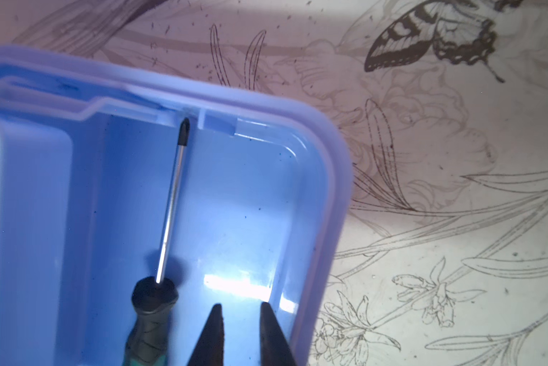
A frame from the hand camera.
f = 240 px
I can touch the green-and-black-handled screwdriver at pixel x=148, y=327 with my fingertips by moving 5.8 centimeters left, 5.4 centimeters down and 3.3 centimeters forward.
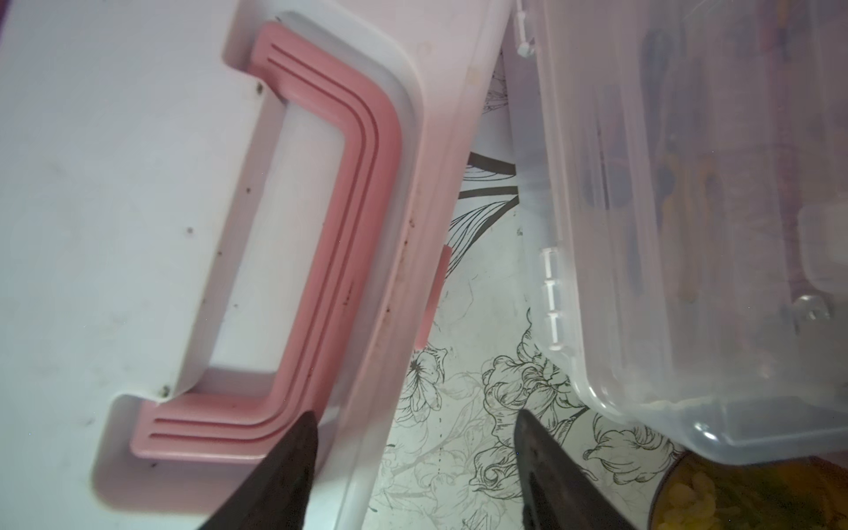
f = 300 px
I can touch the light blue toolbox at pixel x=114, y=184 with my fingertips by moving 8.6 centimeters left, 6.8 centimeters up and 2.0 centimeters forward.
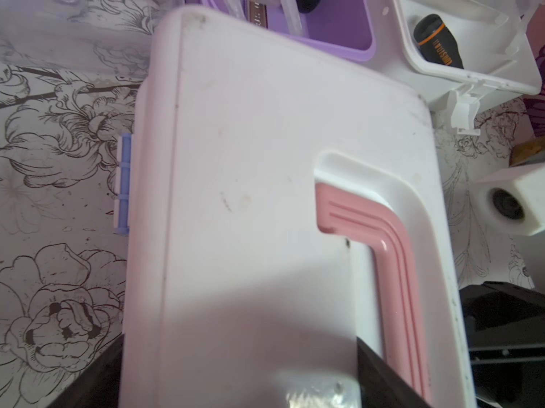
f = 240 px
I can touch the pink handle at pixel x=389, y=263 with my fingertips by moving 5.8 centimeters right, 2.8 centimeters up and 1.5 centimeters forward.
